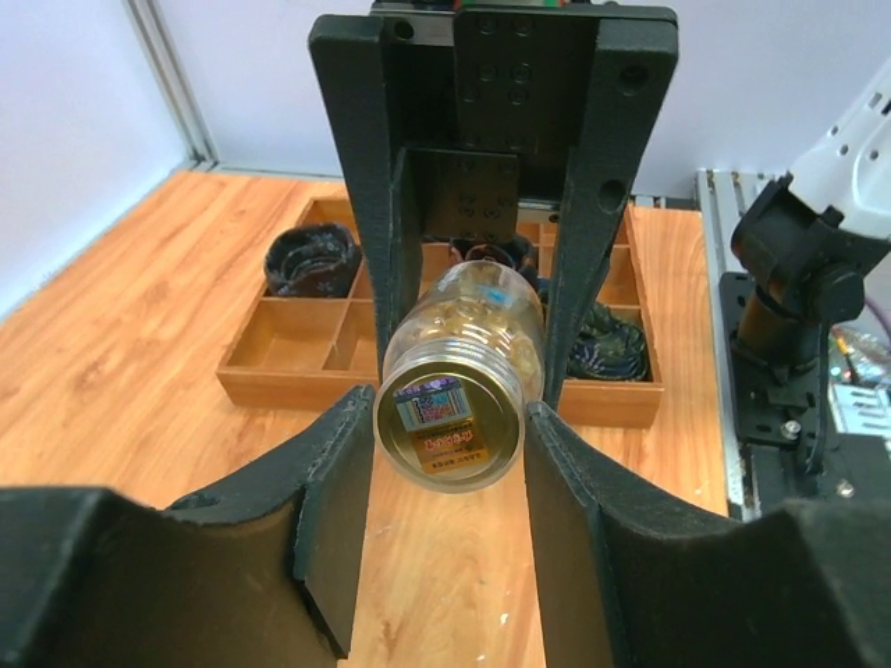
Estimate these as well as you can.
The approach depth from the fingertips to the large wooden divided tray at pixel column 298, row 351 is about twenty-three centimetres.
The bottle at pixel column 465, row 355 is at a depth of fourteen centimetres.
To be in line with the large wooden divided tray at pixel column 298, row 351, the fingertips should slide fifteen centimetres left.
